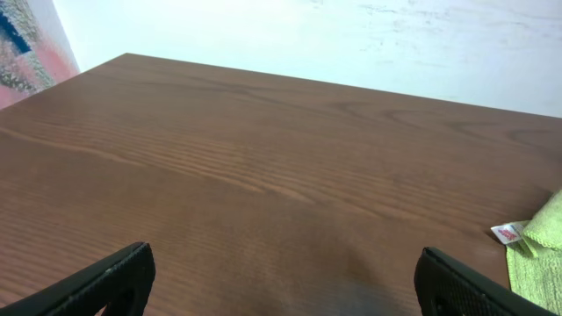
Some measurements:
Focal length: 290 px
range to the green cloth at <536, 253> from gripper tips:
325 millimeters.
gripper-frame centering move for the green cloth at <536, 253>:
Right 256 millimeters, down 139 millimeters.
